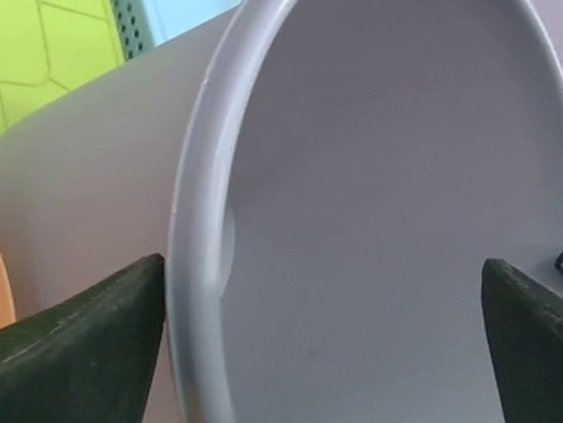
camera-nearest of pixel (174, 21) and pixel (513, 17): pixel (513, 17)
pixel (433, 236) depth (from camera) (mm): 312
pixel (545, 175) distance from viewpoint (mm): 287
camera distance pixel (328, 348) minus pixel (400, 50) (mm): 51
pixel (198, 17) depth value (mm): 642
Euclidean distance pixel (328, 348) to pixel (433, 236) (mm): 82
